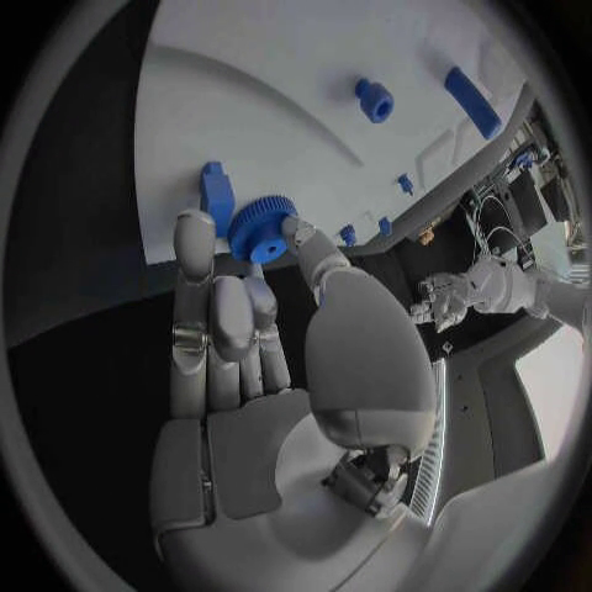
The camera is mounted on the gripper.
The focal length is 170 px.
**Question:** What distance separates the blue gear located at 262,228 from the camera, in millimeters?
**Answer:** Depth: 117 mm.

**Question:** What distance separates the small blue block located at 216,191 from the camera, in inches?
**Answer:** The small blue block located at 216,191 sits about 2.4 in away.

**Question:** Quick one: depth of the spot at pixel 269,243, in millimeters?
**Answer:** Roughly 121 mm.

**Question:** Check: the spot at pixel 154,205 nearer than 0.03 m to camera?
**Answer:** No.

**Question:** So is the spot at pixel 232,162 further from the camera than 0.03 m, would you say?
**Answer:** Yes.

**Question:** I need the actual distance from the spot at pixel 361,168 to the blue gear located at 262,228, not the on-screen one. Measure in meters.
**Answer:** Just about 0.096 m.

